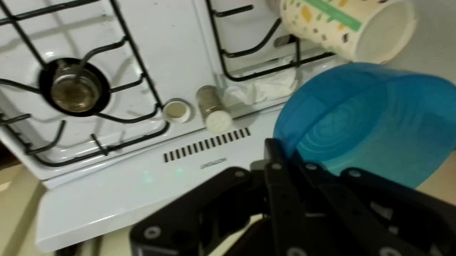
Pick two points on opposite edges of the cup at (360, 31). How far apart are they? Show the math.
Physical size: about 12.3 cm
Edge pixels: (290, 31), (413, 31)
Size in the image = 413 - 290 = 123 px
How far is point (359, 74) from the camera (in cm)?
13.9
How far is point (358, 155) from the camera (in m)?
0.204
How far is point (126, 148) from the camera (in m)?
0.471
